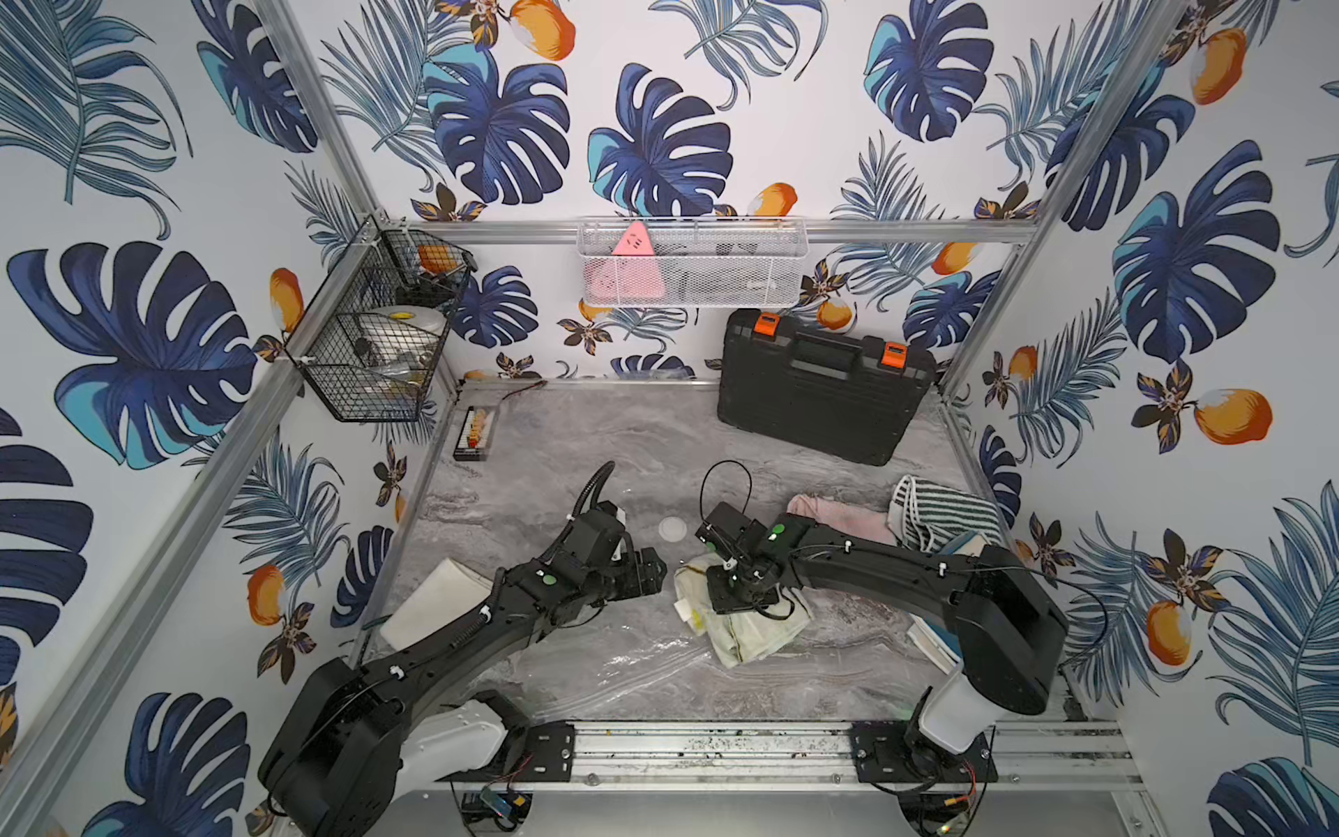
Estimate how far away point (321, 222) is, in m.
0.820
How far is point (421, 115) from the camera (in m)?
0.815
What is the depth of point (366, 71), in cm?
76.8
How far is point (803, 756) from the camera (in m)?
0.773
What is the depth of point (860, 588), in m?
0.548
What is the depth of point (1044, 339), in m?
0.948
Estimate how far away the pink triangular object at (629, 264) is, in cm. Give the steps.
Endpoints: (629, 224), (629, 303)
Physical size ≈ 13.1 cm
Size in pixels = 303 - 224 = 79 px
Focal length ≈ 520 px
Distance = focal length * physical size / size in pixels = 520 * 13.1 / 79 = 86.2 cm
